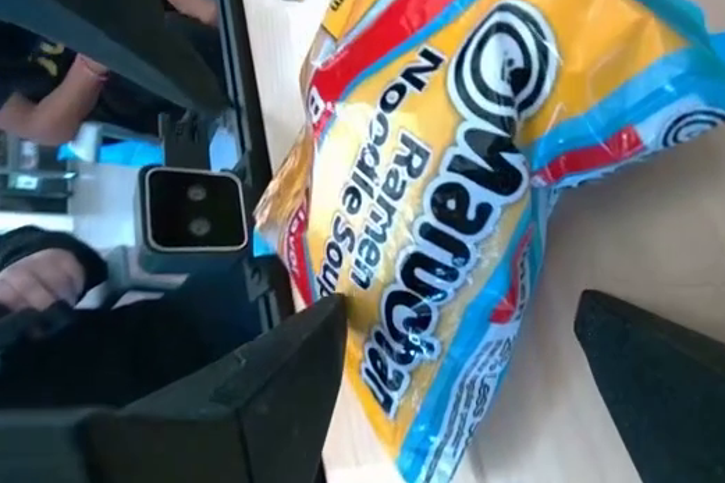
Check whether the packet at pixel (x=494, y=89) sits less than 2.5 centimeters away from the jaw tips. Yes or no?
No.

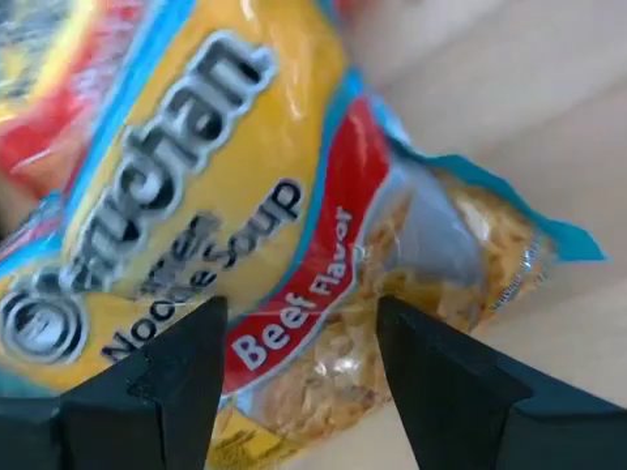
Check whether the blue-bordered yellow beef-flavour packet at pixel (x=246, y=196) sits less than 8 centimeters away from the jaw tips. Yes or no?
Yes.

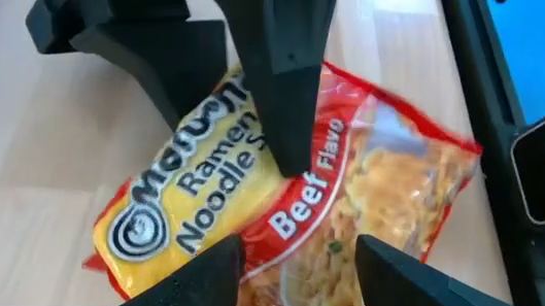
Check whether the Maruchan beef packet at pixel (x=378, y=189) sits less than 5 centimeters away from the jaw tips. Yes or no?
Yes.

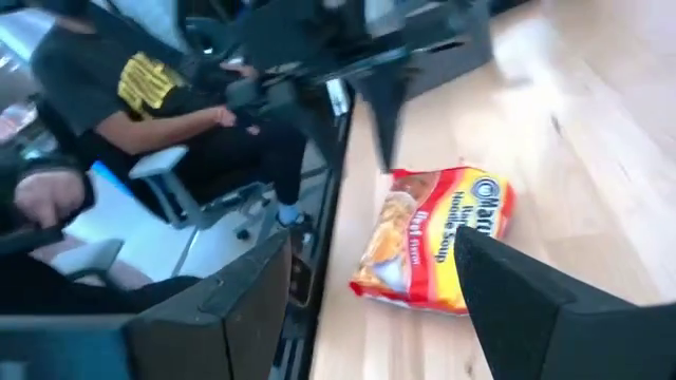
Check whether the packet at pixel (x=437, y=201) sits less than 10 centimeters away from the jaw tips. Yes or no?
No.

